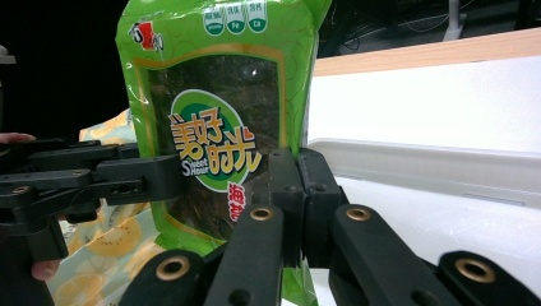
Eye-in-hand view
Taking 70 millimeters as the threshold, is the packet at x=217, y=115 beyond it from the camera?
Yes.
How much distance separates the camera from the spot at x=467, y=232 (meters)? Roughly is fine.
0.20 meters.
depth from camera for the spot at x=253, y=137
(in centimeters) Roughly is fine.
12 centimeters.
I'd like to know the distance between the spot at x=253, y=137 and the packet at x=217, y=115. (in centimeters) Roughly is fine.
2 centimeters.
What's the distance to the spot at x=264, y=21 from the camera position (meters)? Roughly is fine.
0.10 meters.
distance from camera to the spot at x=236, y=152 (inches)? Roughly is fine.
5 inches.
